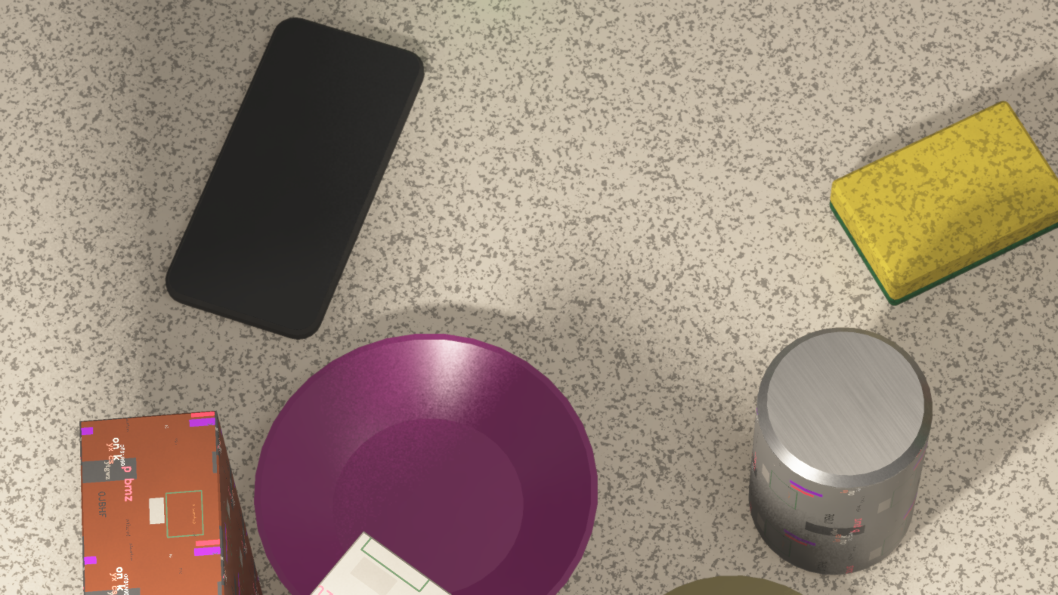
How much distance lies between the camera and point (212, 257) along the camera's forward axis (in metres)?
1.648

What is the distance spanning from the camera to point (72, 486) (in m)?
1.609

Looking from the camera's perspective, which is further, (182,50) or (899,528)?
(182,50)

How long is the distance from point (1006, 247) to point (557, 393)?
8.77 inches

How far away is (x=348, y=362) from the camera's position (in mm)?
1608

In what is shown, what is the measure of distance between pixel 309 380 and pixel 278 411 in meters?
0.029

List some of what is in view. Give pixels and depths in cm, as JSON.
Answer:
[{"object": "plate", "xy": [429, 469], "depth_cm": 160.5}, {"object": "can", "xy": [838, 449], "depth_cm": 149.0}]

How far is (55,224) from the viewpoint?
1666mm

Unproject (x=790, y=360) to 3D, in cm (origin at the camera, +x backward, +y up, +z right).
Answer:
(-150.8, -2.7, 11.1)

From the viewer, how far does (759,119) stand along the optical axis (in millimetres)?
1682

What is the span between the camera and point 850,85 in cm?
168.9

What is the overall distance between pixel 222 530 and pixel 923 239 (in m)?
0.409

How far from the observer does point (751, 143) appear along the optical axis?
66.02 inches

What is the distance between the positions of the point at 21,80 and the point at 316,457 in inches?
9.79

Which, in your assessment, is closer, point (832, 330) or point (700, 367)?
point (832, 330)

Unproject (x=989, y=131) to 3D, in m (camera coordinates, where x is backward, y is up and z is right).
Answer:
(-1.650, 0.077, 0.213)

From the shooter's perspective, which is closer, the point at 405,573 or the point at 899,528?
the point at 405,573

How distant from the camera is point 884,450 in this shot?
1489mm
